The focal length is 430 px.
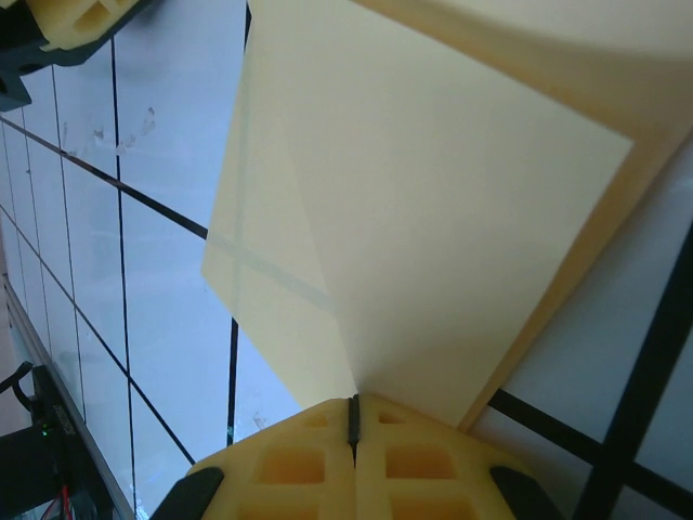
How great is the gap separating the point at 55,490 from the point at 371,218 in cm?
39.0

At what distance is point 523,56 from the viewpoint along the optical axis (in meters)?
0.061

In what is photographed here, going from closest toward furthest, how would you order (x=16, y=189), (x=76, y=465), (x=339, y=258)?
1. (x=339, y=258)
2. (x=76, y=465)
3. (x=16, y=189)

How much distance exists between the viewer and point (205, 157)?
131mm

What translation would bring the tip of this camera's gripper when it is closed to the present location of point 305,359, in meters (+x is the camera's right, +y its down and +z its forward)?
(-0.012, -0.010, 0.016)

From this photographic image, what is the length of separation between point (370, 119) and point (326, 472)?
6.2 cm

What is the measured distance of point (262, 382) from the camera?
12.6cm

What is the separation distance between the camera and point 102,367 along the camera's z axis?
25.9cm

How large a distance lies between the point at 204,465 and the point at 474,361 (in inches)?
1.86

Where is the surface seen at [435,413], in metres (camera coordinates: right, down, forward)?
(0.017, 0.029, 0.082)

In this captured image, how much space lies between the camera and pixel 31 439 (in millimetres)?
338

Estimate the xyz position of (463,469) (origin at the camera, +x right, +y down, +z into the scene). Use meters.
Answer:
(0.017, 0.030, 0.062)

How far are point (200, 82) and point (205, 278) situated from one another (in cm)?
6.1

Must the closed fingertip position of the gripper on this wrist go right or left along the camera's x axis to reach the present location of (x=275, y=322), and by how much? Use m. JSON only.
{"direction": "left", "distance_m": 0.021}

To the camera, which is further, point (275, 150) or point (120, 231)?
point (120, 231)

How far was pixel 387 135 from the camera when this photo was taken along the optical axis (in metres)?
0.080

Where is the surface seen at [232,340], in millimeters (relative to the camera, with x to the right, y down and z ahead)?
(-36, 24, 136)

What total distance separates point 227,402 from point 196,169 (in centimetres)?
7.8

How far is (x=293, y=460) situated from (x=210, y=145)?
94 millimetres

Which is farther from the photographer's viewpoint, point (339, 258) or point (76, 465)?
point (76, 465)

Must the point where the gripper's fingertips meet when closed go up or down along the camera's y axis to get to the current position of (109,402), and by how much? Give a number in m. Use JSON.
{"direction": "down", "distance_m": 0.050}

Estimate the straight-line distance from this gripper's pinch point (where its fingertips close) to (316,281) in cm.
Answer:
3.3

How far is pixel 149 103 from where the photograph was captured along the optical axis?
0.504 ft

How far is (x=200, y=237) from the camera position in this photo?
5.53 inches

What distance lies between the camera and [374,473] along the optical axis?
61 mm

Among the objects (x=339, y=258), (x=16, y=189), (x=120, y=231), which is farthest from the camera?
(x=16, y=189)

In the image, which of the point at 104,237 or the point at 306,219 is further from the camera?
the point at 104,237
